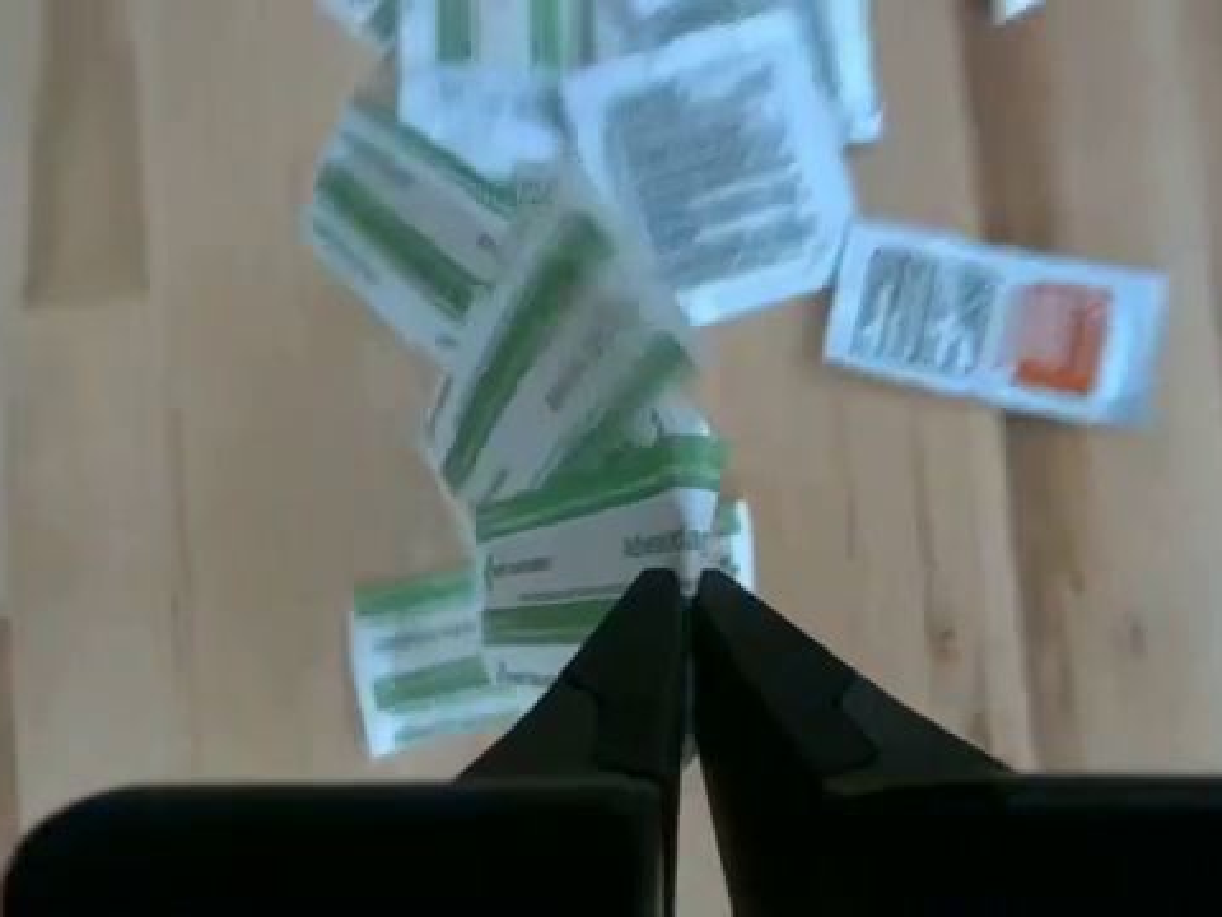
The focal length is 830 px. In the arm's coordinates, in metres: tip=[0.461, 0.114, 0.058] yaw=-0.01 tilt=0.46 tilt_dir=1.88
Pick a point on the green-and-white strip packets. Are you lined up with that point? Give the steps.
Green-and-white strip packets: pixel (612, 531)
Spot straight below the gripper: (709, 570)
Offset right in the image ≈ -0.012 m
Offset up in the image ≈ 0.009 m
Image right, in the arm's axes = (cos(yaw), sin(yaw)) = (cos(-0.01), sin(-0.01)) = (1.000, -0.010)
Image up, in the arm's axes = (-sin(yaw), cos(yaw)) = (0.010, 1.000)
Move = offset right · image right + offset up · image up = -0.012 · (1.000, -0.010) + 0.009 · (0.010, 1.000) = (-0.012, 0.009) m
New position = tip + move = (0.461, 0.114) + (-0.012, 0.009) = (0.449, 0.123) m
Length of the move = √((-0.012)² + 0.009²) = 0.015 m
Lined up (within 0.02 m)? 0.015 < 0.02, so yes
